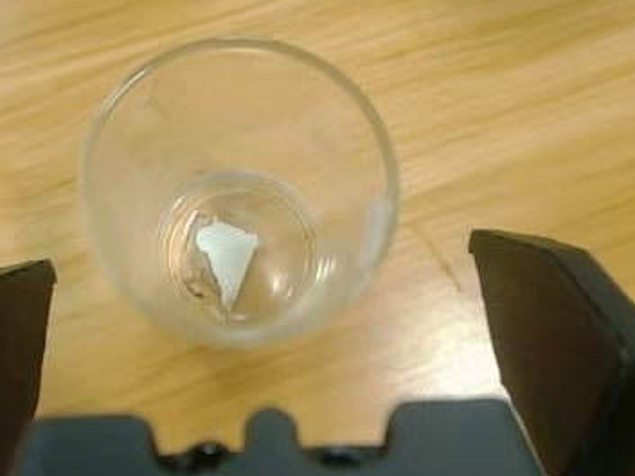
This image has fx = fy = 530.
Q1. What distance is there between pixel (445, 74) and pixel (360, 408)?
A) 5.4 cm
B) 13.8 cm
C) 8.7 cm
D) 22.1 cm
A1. B)

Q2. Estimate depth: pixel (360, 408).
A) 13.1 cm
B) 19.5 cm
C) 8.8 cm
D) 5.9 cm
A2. B)

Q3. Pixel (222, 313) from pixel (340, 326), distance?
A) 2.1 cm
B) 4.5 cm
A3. B)

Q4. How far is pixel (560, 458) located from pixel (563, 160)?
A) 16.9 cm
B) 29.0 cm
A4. A)

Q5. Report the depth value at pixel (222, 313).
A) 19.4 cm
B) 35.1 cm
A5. A)

